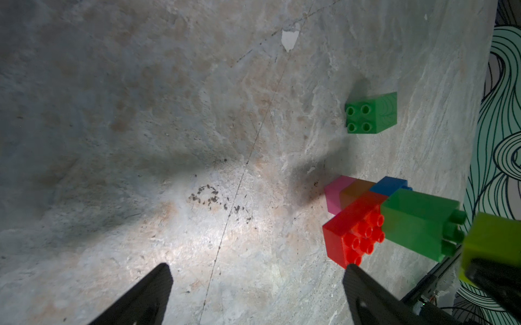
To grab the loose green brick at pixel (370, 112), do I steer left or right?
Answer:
Right.
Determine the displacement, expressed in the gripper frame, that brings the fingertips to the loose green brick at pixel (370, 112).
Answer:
11.2 centimeters to the right, then 5.0 centimeters up, then 12.1 centimeters forward.
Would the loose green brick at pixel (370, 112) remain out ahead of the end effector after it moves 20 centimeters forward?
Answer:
No.
